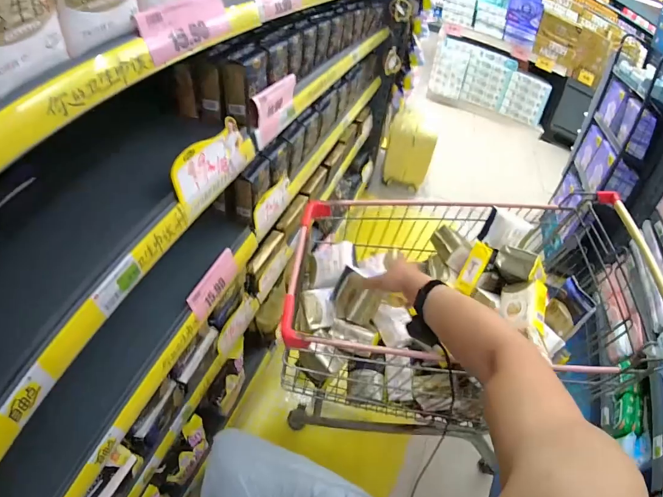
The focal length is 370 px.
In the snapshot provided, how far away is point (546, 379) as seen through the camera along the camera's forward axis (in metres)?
0.327

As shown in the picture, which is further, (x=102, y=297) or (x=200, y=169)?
(x=200, y=169)

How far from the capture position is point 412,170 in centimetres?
190.8

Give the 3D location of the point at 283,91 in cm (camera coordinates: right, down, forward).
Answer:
(-8.9, -30.9, 68.5)

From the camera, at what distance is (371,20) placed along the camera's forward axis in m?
1.118

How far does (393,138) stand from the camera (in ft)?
5.941

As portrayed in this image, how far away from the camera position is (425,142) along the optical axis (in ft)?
5.845

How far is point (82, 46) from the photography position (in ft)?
0.787

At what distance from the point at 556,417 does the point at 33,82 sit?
21.38 inches

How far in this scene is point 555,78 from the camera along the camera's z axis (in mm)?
2443

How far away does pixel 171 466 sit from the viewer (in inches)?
27.42

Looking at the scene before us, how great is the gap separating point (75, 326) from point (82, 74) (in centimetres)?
27.3

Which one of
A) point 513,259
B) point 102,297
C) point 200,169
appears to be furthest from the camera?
point 513,259

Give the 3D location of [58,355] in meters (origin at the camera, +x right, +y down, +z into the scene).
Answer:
(-0.298, 0.121, 0.319)

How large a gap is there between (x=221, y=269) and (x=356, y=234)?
108.3cm

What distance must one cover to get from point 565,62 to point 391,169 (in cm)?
192.1

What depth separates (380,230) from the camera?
1.733 metres

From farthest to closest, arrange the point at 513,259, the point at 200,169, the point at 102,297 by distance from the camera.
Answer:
1. the point at 513,259
2. the point at 200,169
3. the point at 102,297

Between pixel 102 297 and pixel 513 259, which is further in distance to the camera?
pixel 513 259

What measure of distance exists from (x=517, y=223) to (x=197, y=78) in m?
0.726

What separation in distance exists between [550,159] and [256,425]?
2.798 metres

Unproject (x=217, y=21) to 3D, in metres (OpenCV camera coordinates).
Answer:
(-0.133, -0.282, 0.384)

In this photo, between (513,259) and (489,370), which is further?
(513,259)
